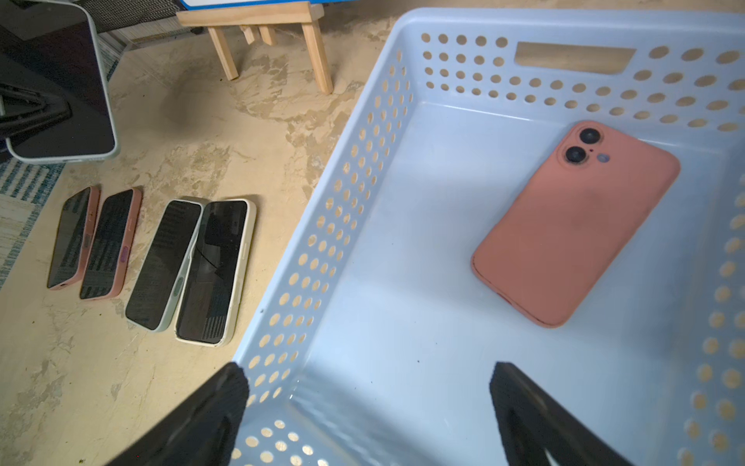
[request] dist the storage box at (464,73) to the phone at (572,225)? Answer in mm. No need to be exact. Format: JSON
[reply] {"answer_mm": 148}
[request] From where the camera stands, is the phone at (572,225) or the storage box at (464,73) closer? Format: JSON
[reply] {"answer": "phone"}
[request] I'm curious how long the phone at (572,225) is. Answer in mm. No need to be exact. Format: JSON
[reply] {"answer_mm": 153}
